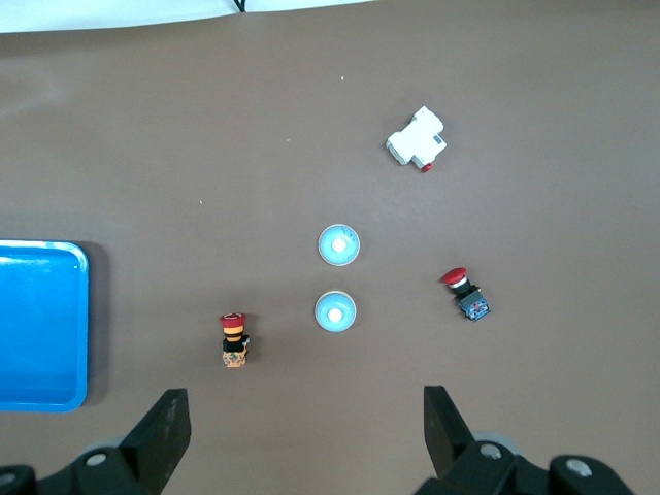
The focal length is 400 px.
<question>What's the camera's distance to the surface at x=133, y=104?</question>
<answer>It's 0.623 m away.</answer>
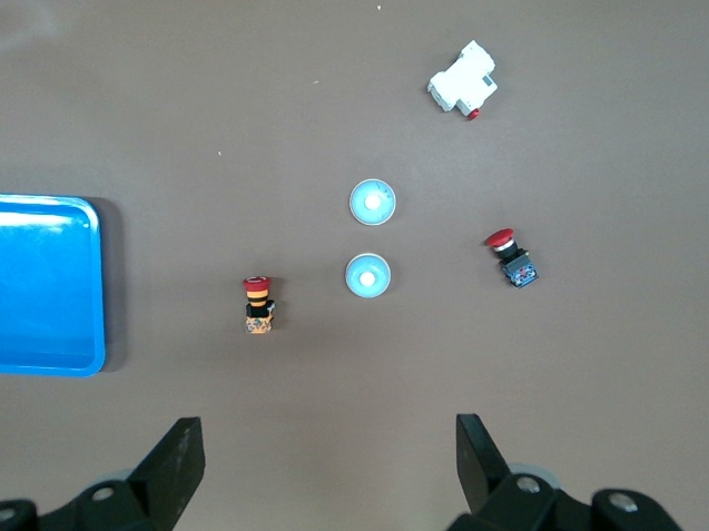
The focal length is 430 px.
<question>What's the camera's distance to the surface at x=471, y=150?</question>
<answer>It's 0.592 m away.</answer>
